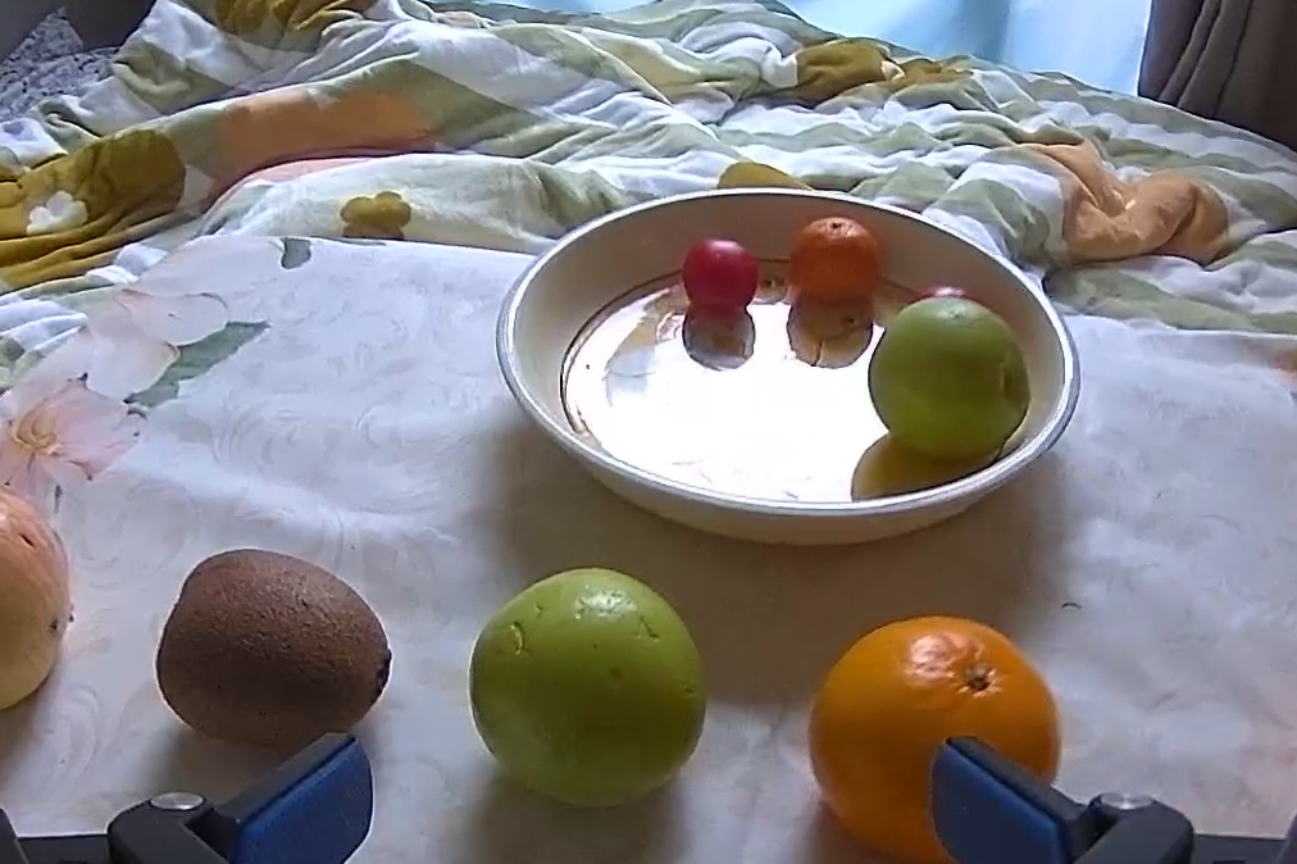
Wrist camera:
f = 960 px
If crop_x is updated from the small orange at pixel (922,683)'s center x to the green apple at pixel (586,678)'s center x, does the crop move toward the left or right?
Left.

Would the claim 'the green apple sits to the left of the small orange at pixel (922,683) from the camera's view' be a mistake?
No.

